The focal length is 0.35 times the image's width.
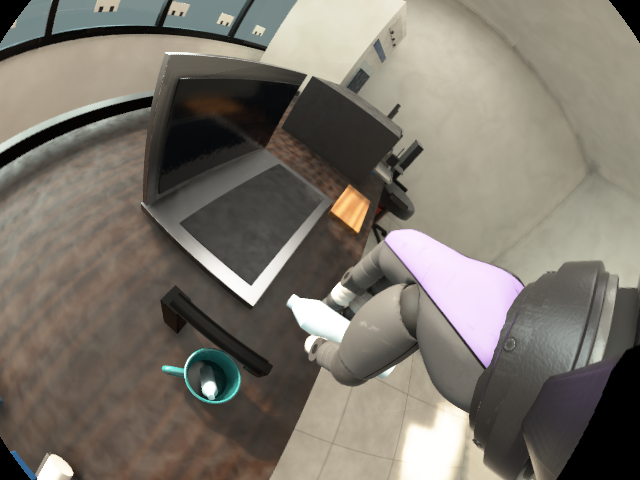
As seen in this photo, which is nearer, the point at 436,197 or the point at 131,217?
the point at 131,217

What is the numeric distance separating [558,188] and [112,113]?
456.3cm

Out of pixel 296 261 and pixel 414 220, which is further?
pixel 414 220

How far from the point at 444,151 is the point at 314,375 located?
10.013ft

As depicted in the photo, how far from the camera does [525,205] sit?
2.36m

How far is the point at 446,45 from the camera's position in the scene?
68.57 inches

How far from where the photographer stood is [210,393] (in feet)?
0.78

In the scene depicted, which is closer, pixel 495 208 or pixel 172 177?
pixel 172 177

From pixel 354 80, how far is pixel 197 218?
6.368ft

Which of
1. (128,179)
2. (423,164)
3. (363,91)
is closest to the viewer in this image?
(128,179)

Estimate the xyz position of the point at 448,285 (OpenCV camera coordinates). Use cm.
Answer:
(4.0, 1.4, 6.2)

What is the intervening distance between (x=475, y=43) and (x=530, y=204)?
2385mm

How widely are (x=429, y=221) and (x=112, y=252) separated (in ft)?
11.48

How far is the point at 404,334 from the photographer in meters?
0.07

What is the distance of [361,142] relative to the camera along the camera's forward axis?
100.5cm

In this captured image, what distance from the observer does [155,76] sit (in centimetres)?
128.4

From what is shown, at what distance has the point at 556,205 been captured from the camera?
2.09 m

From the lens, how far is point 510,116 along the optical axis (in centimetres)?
188.3

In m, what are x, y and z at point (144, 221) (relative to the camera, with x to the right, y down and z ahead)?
(-0.405, -0.043, 0.412)

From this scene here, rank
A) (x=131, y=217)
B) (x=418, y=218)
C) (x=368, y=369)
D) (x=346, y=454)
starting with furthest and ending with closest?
(x=418, y=218) → (x=346, y=454) → (x=131, y=217) → (x=368, y=369)

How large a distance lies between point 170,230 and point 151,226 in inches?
2.31

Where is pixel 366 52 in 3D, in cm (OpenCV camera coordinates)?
(37.6, -151.8, 136.5)

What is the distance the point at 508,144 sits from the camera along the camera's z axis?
6.849 feet
